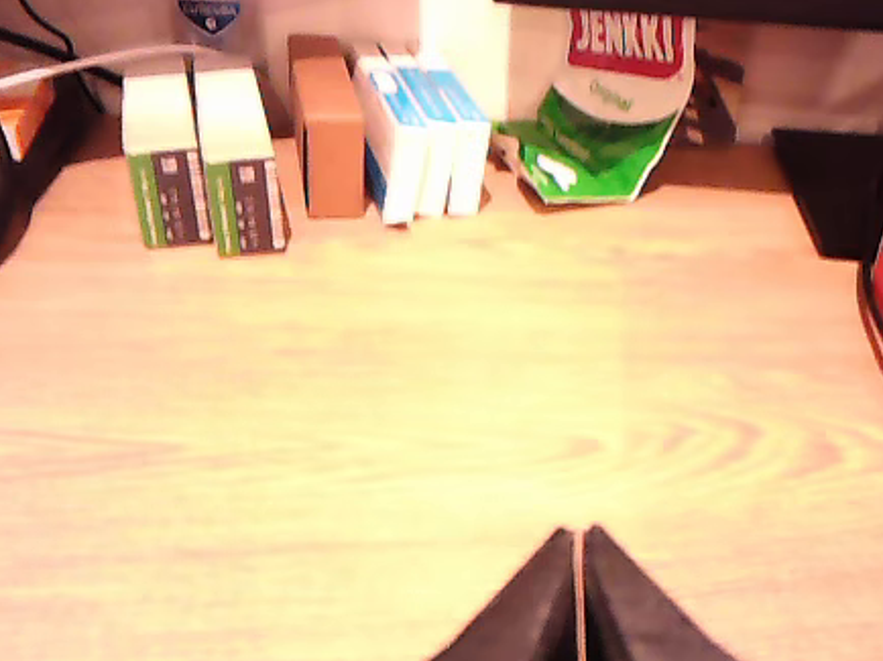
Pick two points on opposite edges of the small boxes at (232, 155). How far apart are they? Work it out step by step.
Real size ≈ 2.9 cm
Opposite edges: (205, 160), (271, 150)
Size in pixels = √((271 − 205)² + (160 − 150)²) = 67 px
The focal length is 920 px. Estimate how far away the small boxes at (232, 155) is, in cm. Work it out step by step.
Depth = focal length × real size / size in pixels = 920 × 2.9 / 67 = 39.8 cm
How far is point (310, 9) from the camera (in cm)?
56.5
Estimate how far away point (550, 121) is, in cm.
58.2
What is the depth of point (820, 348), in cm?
40.9
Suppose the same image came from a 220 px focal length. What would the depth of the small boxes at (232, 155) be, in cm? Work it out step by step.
Depth = focal length × real size / size in pixels = 220 × 2.9 / 67 = 9.5 cm
